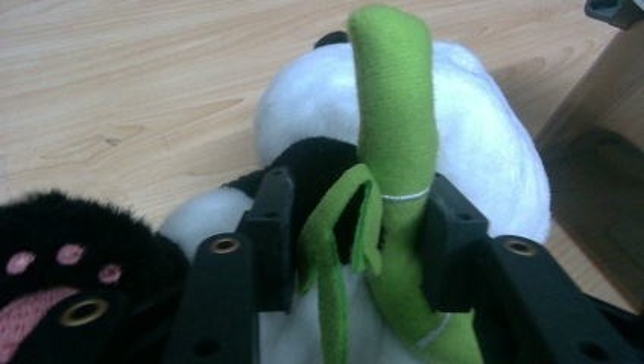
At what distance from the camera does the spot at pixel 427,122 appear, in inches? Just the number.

3.1

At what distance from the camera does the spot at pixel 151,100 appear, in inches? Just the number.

9.5

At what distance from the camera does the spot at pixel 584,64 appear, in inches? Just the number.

13.0

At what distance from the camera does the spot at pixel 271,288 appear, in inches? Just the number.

3.1

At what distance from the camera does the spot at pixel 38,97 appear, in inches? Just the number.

9.1

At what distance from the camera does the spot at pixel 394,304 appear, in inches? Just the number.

3.5

